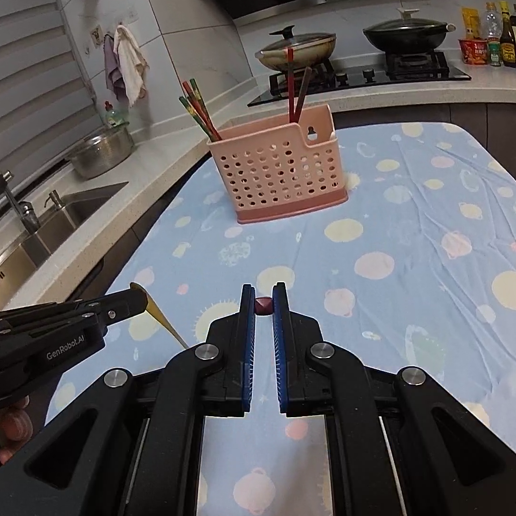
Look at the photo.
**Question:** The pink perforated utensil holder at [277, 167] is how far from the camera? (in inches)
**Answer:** 16.6in

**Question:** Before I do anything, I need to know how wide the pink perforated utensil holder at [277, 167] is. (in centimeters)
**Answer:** 17.8cm

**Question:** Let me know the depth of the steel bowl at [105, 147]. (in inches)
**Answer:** 33.7in

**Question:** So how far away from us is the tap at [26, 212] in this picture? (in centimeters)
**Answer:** 69.6cm

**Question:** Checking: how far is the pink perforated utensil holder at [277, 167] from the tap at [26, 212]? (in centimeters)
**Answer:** 80.9cm

